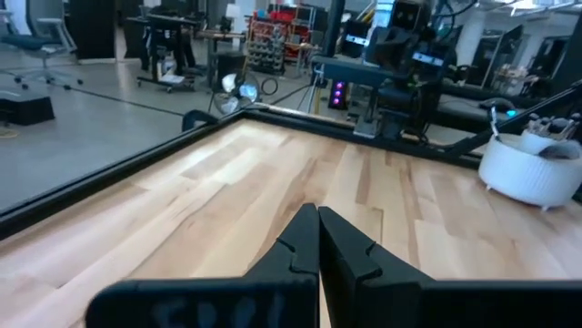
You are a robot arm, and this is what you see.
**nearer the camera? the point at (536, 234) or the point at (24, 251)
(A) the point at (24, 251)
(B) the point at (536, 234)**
(A)

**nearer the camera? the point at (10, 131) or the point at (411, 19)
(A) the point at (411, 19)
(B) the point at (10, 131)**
(A)

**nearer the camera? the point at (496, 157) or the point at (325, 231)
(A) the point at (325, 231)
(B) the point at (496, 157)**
(A)

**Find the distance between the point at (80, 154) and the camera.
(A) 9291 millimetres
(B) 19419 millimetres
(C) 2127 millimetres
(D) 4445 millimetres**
(C)

